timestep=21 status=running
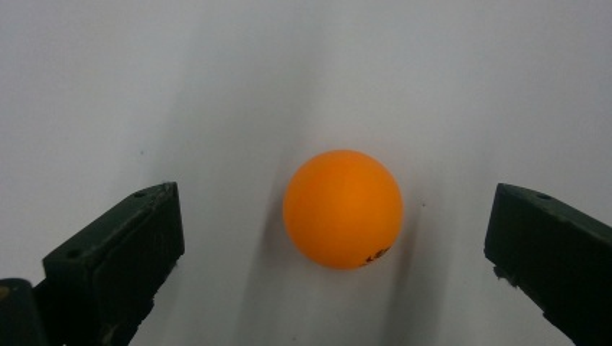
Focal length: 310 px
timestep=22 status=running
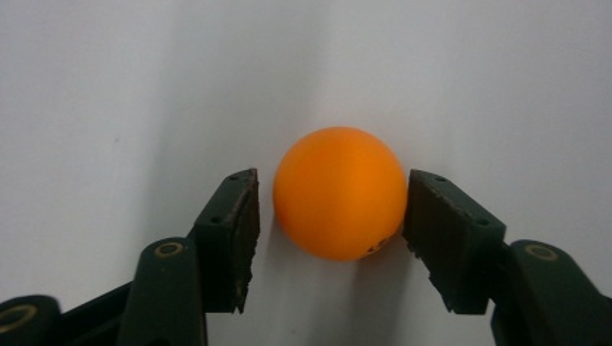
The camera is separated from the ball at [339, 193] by 7.5 cm.
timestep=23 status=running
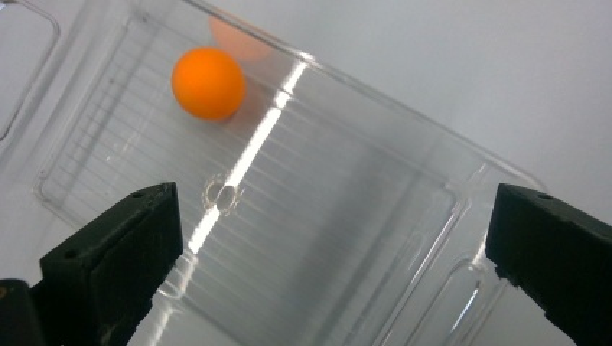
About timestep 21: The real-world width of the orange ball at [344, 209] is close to 3.9 cm.
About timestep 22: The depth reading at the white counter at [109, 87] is 13.9 cm.
